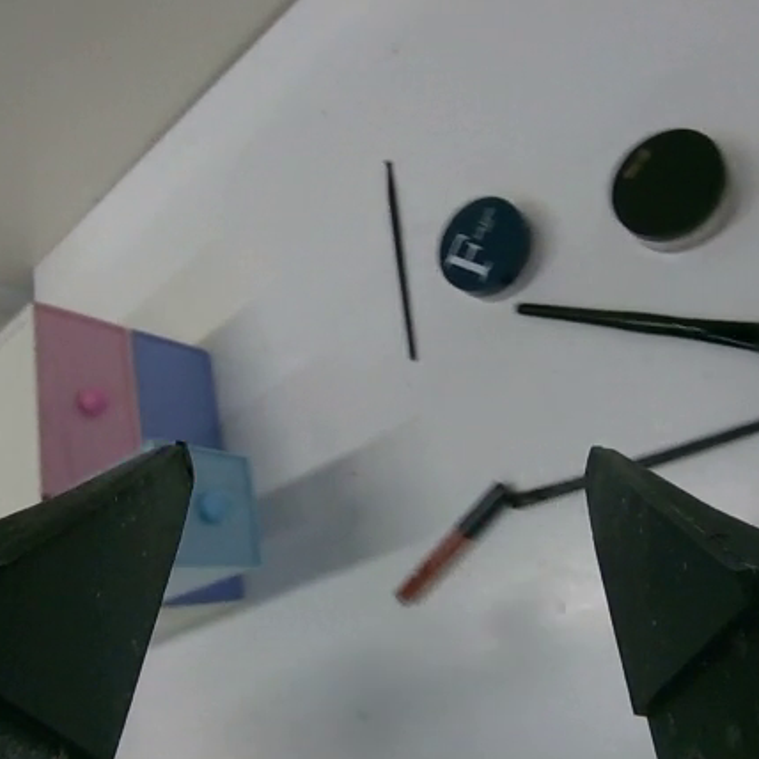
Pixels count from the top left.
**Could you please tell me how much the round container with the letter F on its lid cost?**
I'm sorry, but its price can't be told from the photo.

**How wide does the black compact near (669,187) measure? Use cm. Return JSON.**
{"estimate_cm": 6.1}

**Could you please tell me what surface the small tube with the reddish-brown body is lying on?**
On the white surface

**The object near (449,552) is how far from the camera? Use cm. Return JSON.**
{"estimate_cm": 43.5}

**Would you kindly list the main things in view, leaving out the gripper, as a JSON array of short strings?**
["small drawer unit with pink, blue and light blue drawers", "round container with a dark blue lid", "round container with a black lid", "short thin black stick", "dark tapered handle", "long thin black stick", "reddish-brown tube with a black cap"]

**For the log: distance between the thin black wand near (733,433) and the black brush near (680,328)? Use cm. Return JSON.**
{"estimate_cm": 6.2}

